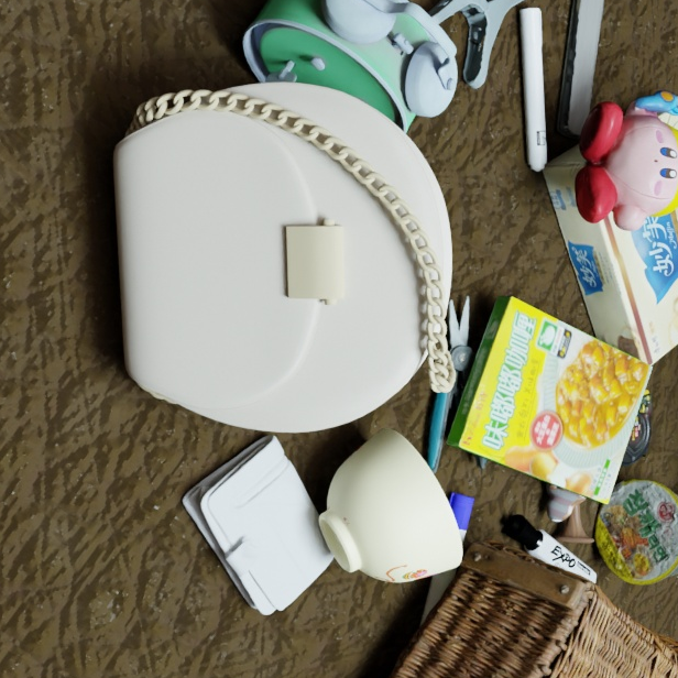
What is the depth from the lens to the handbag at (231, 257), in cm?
64.4
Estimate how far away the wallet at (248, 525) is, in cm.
73.5
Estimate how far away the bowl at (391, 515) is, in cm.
75.1
